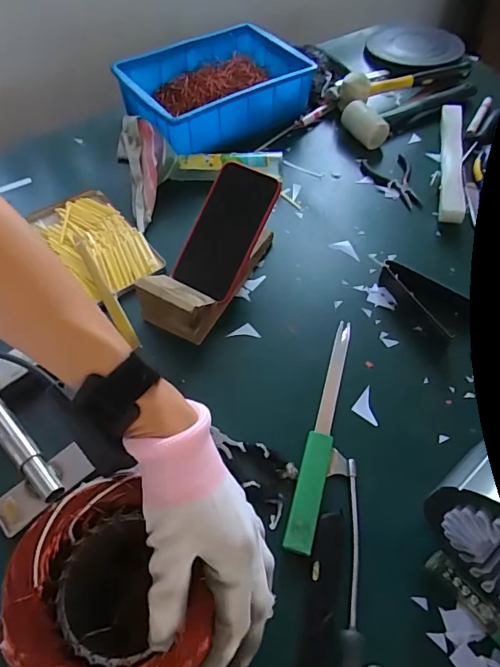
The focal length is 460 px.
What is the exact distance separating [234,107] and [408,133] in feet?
1.029

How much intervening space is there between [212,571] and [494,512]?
0.210 metres

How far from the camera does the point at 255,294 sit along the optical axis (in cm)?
59.9

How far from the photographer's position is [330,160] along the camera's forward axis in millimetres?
767

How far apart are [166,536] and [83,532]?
0.302 feet

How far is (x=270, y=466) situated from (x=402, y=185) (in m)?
0.493

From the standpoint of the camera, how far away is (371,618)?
0.388m

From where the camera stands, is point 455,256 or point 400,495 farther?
point 455,256

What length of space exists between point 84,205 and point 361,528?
55.1 centimetres

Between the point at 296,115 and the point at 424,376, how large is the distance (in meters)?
0.547

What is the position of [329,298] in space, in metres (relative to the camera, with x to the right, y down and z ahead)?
(0.102, -0.046, 0.594)

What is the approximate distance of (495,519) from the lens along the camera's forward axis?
0.333 metres

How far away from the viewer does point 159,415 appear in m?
0.263

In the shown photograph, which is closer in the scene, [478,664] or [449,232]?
[478,664]

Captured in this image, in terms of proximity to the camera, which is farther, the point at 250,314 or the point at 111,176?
the point at 111,176

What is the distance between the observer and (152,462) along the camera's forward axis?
0.265 metres

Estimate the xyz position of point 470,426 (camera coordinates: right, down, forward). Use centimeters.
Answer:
(23.8, 10.0, 49.5)

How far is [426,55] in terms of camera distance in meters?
0.933

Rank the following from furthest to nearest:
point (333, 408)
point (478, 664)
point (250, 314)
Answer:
point (250, 314) > point (333, 408) > point (478, 664)

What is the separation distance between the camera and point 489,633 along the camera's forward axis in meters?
0.387

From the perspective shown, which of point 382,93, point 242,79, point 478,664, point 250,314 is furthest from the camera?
point 382,93

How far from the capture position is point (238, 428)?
48.7 cm

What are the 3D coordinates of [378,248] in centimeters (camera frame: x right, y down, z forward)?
(18.1, -11.9, 64.6)
